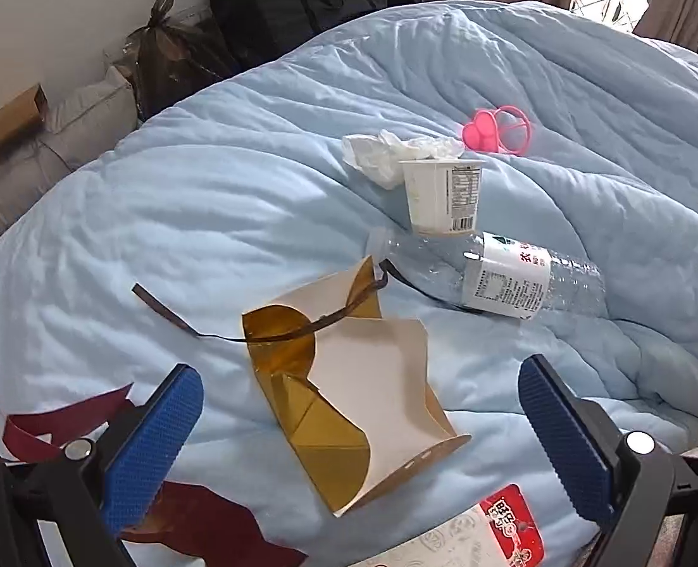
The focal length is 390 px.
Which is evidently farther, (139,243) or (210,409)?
(139,243)

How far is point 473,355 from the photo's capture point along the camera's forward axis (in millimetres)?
278

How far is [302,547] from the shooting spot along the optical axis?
0.627ft

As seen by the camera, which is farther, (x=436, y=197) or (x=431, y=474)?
(x=436, y=197)

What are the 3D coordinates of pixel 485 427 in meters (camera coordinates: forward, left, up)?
(0.245, -0.093, -0.101)

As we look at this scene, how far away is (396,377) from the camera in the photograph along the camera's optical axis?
22.3 cm

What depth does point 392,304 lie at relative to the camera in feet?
0.959

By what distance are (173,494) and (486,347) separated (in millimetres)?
240

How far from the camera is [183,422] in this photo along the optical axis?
101mm

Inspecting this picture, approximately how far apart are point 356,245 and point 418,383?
13.4 cm

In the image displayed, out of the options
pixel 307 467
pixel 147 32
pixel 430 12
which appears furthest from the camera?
pixel 147 32

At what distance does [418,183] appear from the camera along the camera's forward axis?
0.916 feet

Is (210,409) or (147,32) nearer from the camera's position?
(210,409)

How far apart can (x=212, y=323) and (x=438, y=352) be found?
0.158 metres

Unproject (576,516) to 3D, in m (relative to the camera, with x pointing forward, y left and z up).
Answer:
(0.214, -0.165, -0.177)

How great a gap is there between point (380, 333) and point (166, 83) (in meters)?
0.944

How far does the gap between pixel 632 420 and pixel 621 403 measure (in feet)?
0.082

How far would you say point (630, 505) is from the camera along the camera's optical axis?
47mm

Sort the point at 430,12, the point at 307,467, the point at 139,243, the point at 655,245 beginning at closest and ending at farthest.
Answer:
the point at 307,467
the point at 139,243
the point at 655,245
the point at 430,12

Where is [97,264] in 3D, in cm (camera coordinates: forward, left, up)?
(25.5, 19.4, 1.1)

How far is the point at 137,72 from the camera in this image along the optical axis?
0.784 meters

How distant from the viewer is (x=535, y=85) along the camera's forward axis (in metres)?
0.430

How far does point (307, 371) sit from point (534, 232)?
0.775ft
